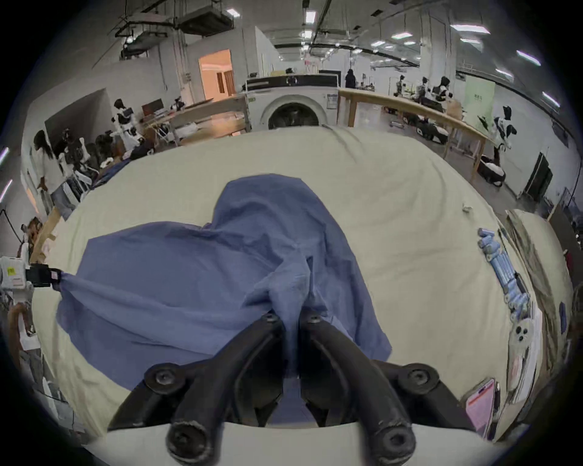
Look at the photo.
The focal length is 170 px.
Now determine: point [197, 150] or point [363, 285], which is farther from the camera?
Point [197, 150]
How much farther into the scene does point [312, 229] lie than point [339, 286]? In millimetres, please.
Approx. 49mm
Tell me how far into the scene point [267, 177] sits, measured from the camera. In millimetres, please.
Approx. 283mm
